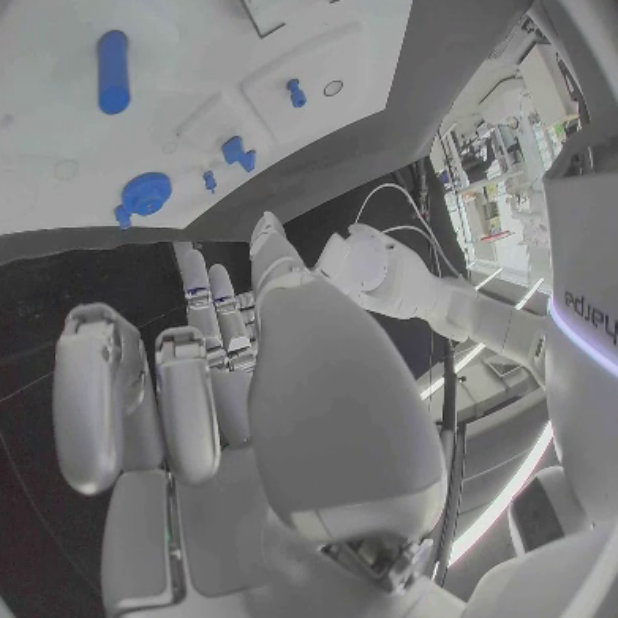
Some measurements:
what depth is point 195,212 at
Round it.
Its depth is about 33 cm.
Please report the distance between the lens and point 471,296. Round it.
The camera is 41 cm from point 471,296.
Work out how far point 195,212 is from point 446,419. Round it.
Around 75 cm, point to point.
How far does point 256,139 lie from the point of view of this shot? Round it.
22 cm from the camera.
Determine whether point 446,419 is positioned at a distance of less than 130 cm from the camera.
yes
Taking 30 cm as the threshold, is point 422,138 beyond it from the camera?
yes
